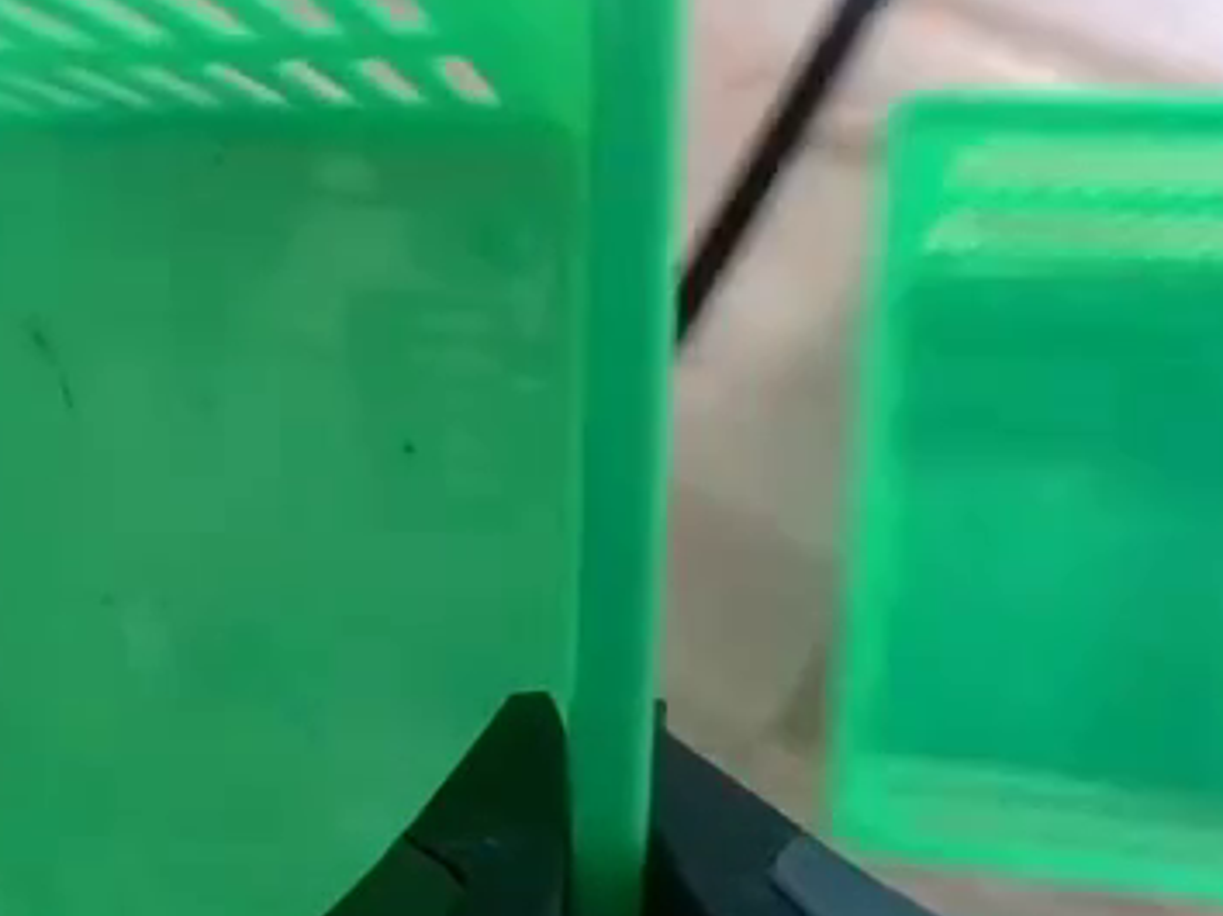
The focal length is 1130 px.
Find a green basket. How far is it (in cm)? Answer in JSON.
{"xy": [1179, 679], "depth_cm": 25.5}
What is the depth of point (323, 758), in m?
0.161
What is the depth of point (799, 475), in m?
0.279
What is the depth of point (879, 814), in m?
0.221
